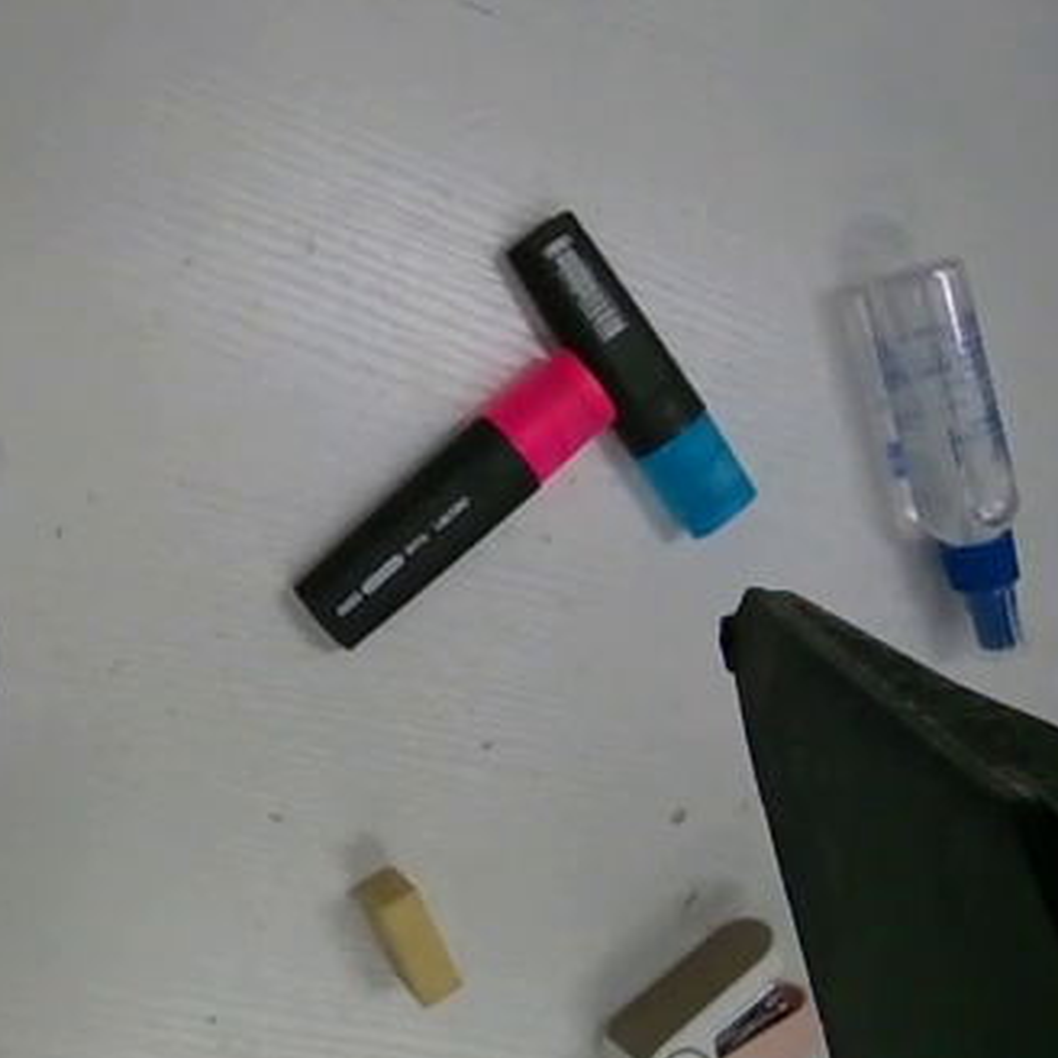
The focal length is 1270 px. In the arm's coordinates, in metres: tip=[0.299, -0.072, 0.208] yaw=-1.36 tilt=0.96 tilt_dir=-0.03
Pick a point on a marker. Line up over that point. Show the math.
Marker: at (549, 414)
Spot straight below the gripper: (139, 562)
Gap right in the image ≈ 0.113 m
Gap up in the image ≈ 0.041 m
Image right, in the arm's axes = (cos(yaw), sin(yaw)) = (cos(-1.36), sin(-1.36)) = (0.209, -0.978)
Image up, in the arm's axes = (-sin(yaw), cos(yaw)) = (0.978, 0.209)
Move = gap right × image right + gap up × image up = 0.113 × (0.209, -0.978) + 0.041 × (0.978, 0.209) = (0.064, -0.102) m
Goal = tip + move = (0.299, -0.072) + (0.064, -0.102) = (0.363, -0.174) m
Distance to move = √(0.064² + (-0.102)²) = 0.120 m
Lined up before moving (within 0.02 m)? 0.120 ≥ 0.02, so no
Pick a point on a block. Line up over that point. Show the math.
Block: at (391, 904)
Spot straight below the gripper: (139, 562)
Gap right in the image ≈ 0.066 m
Gap up in the image ≈ -0.094 m
Image right, in the arm's axes = (cos(yaw), sin(yaw)) = (cos(-1.36), sin(-1.36)) = (0.209, -0.978)
Image up, in the arm's axes = (-sin(yaw), cos(yaw)) = (0.978, 0.209)
Move = gap right × image right + gap up × image up = 0.066 × (0.209, -0.978) + (-0.094) × (0.978, 0.209) = (-0.078, -0.084) m
Goal = tip + move = (0.299, -0.072) + (-0.078, -0.084) = (0.221, -0.156) m
Distance to move = √((-0.078)² + (-0.084)²) = 0.115 m
Lined up before moving (within 0.02 m)? 0.115 ≥ 0.02, so no
